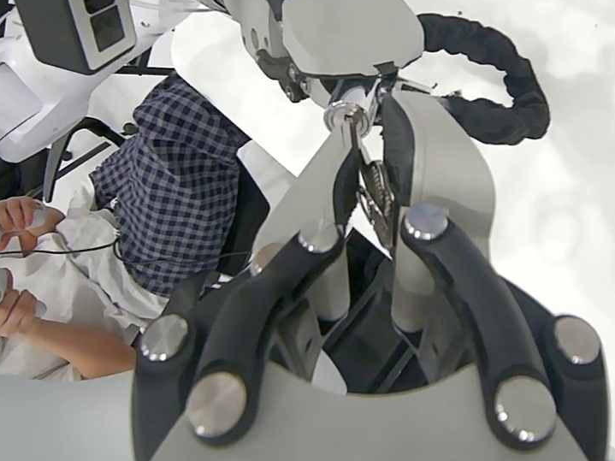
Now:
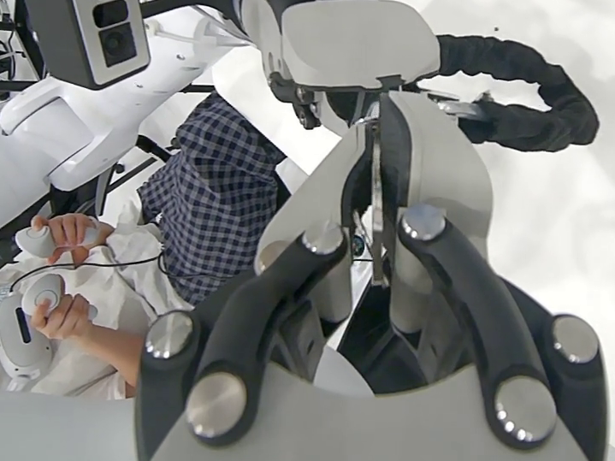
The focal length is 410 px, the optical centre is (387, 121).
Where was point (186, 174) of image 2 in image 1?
[143, 157]
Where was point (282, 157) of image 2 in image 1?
[246, 140]
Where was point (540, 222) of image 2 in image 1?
[498, 199]
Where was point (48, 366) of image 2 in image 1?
out of view
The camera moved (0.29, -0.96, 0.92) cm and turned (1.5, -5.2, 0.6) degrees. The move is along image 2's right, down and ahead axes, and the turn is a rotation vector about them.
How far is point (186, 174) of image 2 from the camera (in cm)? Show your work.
Match in image 1: (143, 157)
Lens distortion: small
Without the rotation = (143, 157) rotated by (-1.5, 5.2, -0.6) degrees = (191, 168)
Shift in y = 168 - 174 = -6 px, too small to triangulate
Depth by eye ~ 70.9 cm
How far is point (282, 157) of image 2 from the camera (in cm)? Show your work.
Match in image 1: (246, 140)
Lens distortion: small
Without the rotation = (246, 140) rotated by (-1.5, 5.2, -0.6) degrees = (287, 151)
Shift in y = 151 - 157 = -6 px, too small to triangulate
Depth by eye ~ 71.8 cm
